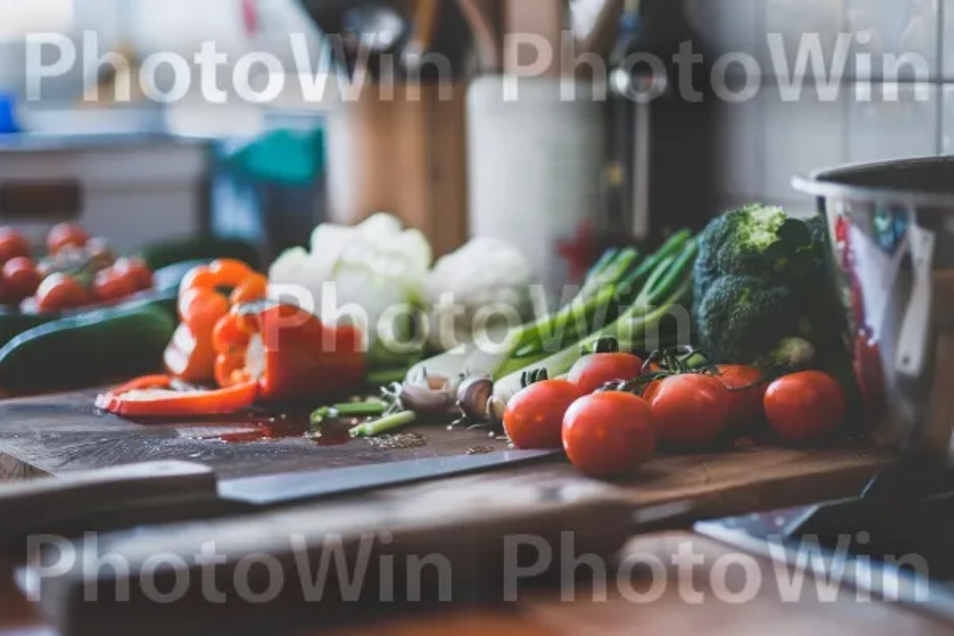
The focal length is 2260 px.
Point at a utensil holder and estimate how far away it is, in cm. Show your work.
Location: (536, 167)
Edge pixels: (525, 78), (550, 290)
Size in pixels = sqrt((550 - 525)**2 + (290 - 78)**2) = 213 px
Real size ~ 17.2 cm
Depth = focal length * real size / size in pixels = 2260 * 17.2 / 213 = 182.5 cm
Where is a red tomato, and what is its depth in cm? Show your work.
Location: (608, 434)
Edge pixels: (563, 442), (651, 426)
Size in pixels = sqrt((651 - 563)**2 + (442 - 426)**2) = 89 px
Real size ~ 4.9 cm
Depth = focal length * real size / size in pixels = 2260 * 4.9 / 89 = 124.4 cm
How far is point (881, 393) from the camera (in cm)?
119.3
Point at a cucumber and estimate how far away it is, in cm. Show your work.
Location: (199, 252)
Edge pixels: (139, 253), (256, 250)
Size in pixels = sqrt((256 - 139)**2 + (253 - 250)**2) = 117 px
Real size ~ 10.3 cm
Depth = focal length * real size / size in pixels = 2260 * 10.3 / 117 = 199.0 cm
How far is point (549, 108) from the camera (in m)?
1.816
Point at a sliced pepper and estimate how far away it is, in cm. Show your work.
Location: (174, 399)
Edge pixels: (96, 399), (255, 398)
Size in pixels = sqrt((255 - 96)**2 + (399 - 398)**2) = 159 px
Real size ~ 10.4 cm
Depth = focal length * real size / size in pixels = 2260 * 10.4 / 159 = 147.8 cm
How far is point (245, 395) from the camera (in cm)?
148.7
